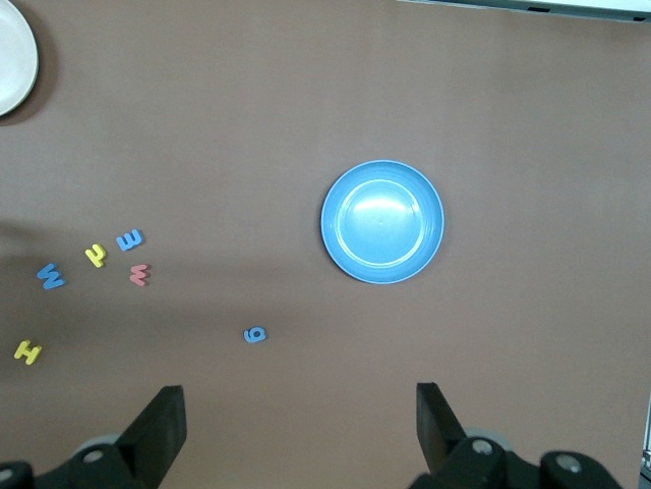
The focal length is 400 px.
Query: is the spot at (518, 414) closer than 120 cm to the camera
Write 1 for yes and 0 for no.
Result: 1
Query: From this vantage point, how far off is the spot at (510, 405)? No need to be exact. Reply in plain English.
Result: From where the picture was taken, the spot at (510, 405) is about 68 cm away.
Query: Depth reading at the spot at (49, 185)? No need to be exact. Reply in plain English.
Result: Looking through the camera, the spot at (49, 185) is about 62 cm away.
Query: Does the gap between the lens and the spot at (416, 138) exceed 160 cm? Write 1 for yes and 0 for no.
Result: 0
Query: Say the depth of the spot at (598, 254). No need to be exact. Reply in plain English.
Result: The spot at (598, 254) sits 67 cm from the camera.
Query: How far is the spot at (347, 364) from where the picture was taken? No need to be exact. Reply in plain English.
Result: From where the picture was taken, the spot at (347, 364) is about 66 cm away.
